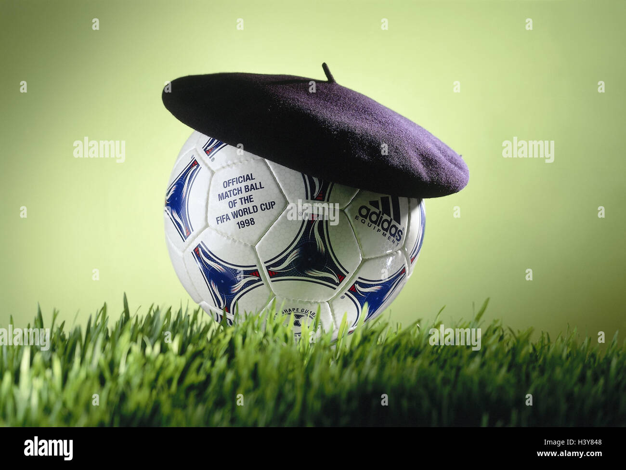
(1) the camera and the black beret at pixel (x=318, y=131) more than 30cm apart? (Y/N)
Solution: Y
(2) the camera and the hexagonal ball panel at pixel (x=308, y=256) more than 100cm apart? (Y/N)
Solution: N
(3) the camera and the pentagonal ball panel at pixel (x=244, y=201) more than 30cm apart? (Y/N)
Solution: Y
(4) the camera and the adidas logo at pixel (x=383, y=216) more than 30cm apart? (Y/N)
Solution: Y
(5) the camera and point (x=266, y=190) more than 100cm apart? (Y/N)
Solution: N
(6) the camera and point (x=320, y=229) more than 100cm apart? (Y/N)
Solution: N
